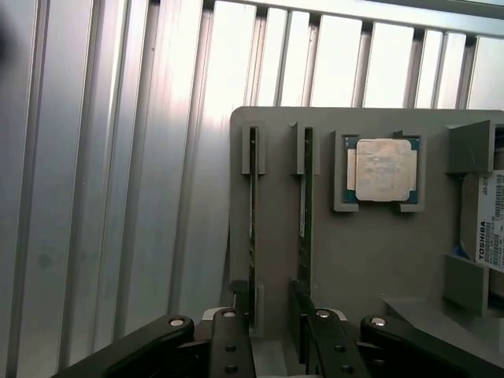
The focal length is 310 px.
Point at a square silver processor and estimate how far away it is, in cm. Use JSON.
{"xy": [386, 161], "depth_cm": 21.4}
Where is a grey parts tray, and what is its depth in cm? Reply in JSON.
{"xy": [375, 250], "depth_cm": 23.0}
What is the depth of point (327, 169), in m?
0.22
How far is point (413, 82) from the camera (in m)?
0.23
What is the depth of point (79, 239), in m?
0.23
